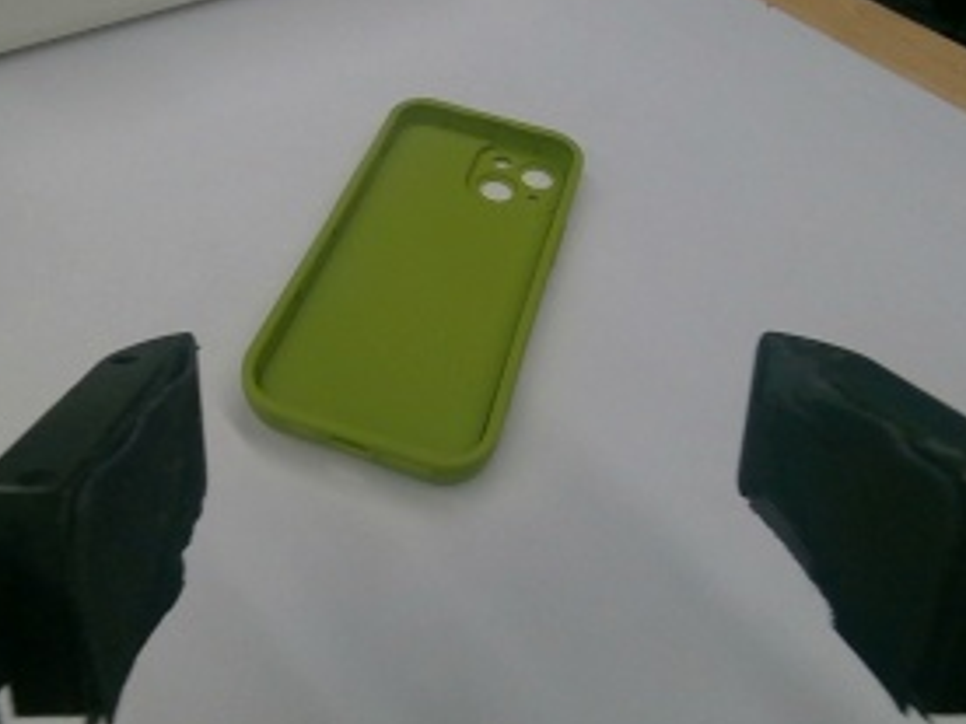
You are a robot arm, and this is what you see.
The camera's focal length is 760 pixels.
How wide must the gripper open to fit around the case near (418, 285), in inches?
Roughly 3.0 in.
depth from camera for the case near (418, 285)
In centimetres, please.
Around 25.1 cm.
